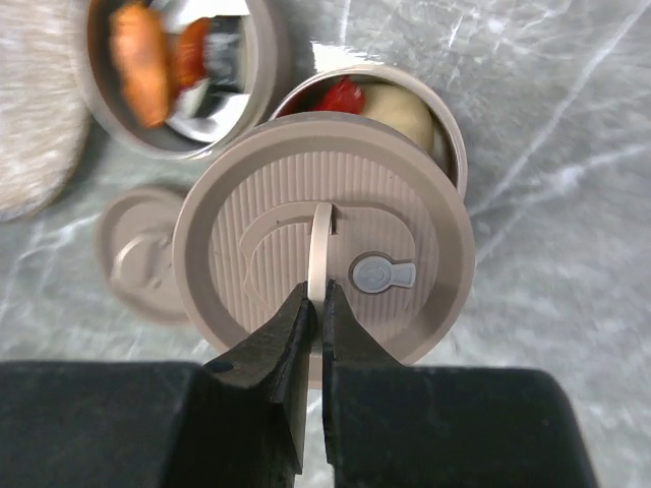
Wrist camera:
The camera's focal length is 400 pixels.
Is it the case that point (565, 131) lies farther from the camera than point (38, 78)?
[A] Yes [B] No
Answer:
[B] No
Work out how far point (628, 186) is from point (434, 16).
[A] 7.9 centimeters [B] 14.8 centimeters
Answer:
[B] 14.8 centimeters
How far away does point (552, 345) sit from the point where this was shot?
[A] 16.9 centimeters [B] 10.6 centimeters [C] 27.0 centimeters [D] 6.7 centimeters
Answer:
[C] 27.0 centimeters
How far away from the viewer does point (628, 186) sit?
[A] 32.9 centimeters [B] 22.9 centimeters
Answer:
[B] 22.9 centimeters
camera to point (452, 273) distance pls
[A] 15.3 centimeters [B] 29.5 centimeters
Answer:
[A] 15.3 centimeters
Guess how far point (434, 16) is from the lens.
[A] 116.9 centimeters [B] 39.0 centimeters [C] 22.6 centimeters [D] 67.5 centimeters
Answer:
[C] 22.6 centimeters
How much is the distance from point (459, 167) to point (552, 345)?
[A] 27.2 centimeters [B] 15.7 centimeters
Answer:
[B] 15.7 centimeters
Compute the norm of the vector from point (38, 78) to point (452, 273).
[A] 32.2 centimeters [B] 56.8 centimeters
Answer:
[A] 32.2 centimeters
